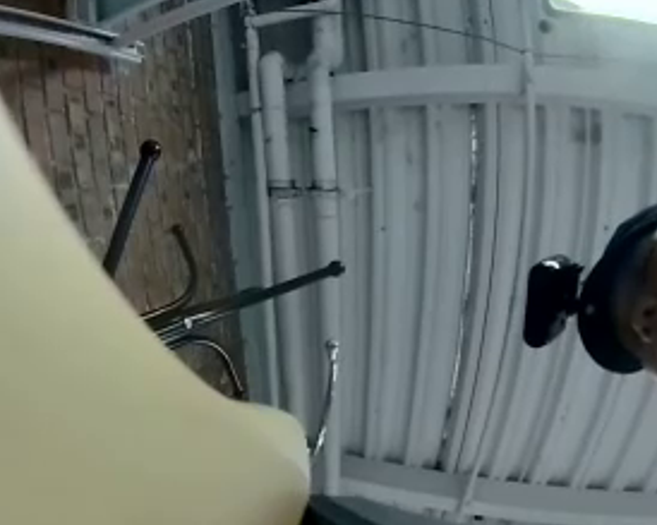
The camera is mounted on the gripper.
Range to the spot at pixel (550, 384)? Answer in a sentence.

Relative to the camera, the spot at pixel (550, 384) sits at a depth of 5.4 ft.

How much distance separates the camera from the spot at pixel (370, 207)? Answer in a sentence.

The z-distance from the camera to the spot at pixel (370, 207) is 5.6 ft.

depth of the spot at pixel (109, 192)
Answer in a sentence.

Seen from the camera, the spot at pixel (109, 192) lies at a depth of 2.9 ft.

How far into the scene is the spot at pixel (89, 154), counting from the camera? Answer in a sentence.

The distance between the lens and the spot at pixel (89, 154) is 2.6 ft.

depth from camera for the spot at pixel (334, 252)
Answer in a sentence.

Measured from the camera, the spot at pixel (334, 252) is 4.5 ft away.

Quick check: how far is the spot at pixel (370, 207) from the spot at pixel (109, 192)? Answer in a sentence.

From the spot at pixel (370, 207) to the spot at pixel (109, 192) it is 3.8 ft.

Can you measure the spot at pixel (89, 154) to the spot at pixel (207, 61)? Answer in a sentence.

The 3D distance between the spot at pixel (89, 154) and the spot at pixel (207, 61) comes to 2.4 ft.

